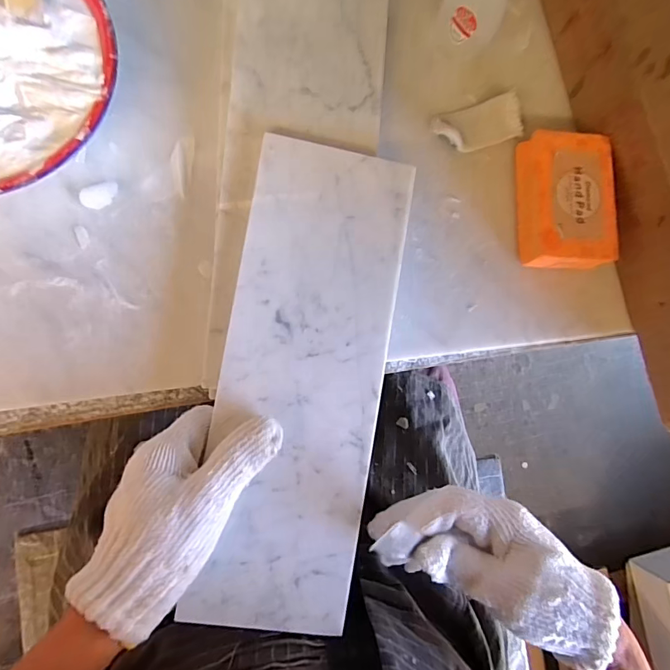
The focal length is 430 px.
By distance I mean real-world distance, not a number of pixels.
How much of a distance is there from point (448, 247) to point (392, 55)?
0.495ft

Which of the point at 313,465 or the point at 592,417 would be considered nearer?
the point at 313,465

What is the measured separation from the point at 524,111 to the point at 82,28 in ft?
1.009

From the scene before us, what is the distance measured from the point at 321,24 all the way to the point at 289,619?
1.288ft

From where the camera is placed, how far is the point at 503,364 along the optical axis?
1.163 meters

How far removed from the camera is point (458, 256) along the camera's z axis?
12.70 inches

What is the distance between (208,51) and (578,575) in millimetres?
416

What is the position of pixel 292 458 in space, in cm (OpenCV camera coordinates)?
(-2.6, 7.7, 26.7)

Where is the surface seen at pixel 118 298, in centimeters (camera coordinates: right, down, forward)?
(-14.5, -2.5, 28.7)

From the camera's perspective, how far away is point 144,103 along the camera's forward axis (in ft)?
0.981

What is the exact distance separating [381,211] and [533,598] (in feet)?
0.815

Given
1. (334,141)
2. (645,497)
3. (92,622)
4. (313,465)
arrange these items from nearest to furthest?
(92,622) < (313,465) < (334,141) < (645,497)

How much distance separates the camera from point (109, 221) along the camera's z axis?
0.951ft

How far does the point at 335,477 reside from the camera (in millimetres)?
270

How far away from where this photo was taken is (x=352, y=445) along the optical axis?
0.271 metres

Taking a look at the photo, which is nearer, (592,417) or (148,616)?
(148,616)

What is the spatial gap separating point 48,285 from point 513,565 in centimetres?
34.1

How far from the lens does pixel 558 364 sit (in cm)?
116.2

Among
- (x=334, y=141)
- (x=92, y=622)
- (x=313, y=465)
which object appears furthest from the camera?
(x=334, y=141)

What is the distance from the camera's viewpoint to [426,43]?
328 mm

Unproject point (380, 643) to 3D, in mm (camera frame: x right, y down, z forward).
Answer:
(28, 190, 264)

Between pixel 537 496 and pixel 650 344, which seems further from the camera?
pixel 537 496

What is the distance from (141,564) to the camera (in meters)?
0.214
